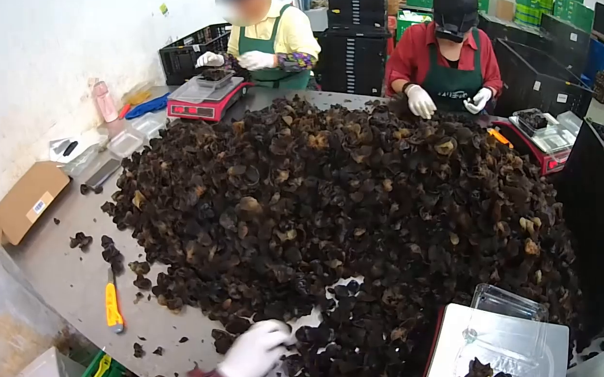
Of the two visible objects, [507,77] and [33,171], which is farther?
[507,77]

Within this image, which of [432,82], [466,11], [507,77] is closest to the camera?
[466,11]

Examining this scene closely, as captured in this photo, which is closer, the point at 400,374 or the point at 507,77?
the point at 400,374

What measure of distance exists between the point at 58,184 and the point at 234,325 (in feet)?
3.050

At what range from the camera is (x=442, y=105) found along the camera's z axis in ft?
3.755

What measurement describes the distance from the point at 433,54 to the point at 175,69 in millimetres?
1471

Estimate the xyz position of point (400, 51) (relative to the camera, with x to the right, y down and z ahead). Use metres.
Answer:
(0.423, -0.578, 1.115)

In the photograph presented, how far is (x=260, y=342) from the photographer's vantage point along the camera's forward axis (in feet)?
1.291

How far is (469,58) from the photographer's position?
100.9 cm

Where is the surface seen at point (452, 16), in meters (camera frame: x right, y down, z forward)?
(0.530, -0.592, 0.809)

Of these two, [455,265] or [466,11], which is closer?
[455,265]

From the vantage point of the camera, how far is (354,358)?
48.0 centimetres

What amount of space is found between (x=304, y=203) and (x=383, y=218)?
178mm

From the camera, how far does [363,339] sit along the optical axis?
508mm

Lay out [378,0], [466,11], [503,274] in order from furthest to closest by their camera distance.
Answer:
1. [378,0]
2. [466,11]
3. [503,274]

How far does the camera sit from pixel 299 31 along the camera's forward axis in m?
1.304

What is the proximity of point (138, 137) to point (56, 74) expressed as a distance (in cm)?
64.9

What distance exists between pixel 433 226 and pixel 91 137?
144.7 centimetres

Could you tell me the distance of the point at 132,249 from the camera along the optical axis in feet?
2.363

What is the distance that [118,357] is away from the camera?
49.6cm

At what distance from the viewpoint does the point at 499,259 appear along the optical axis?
0.519 meters

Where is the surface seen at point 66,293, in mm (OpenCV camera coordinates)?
(-655, 306, 596)

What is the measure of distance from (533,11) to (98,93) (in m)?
6.900
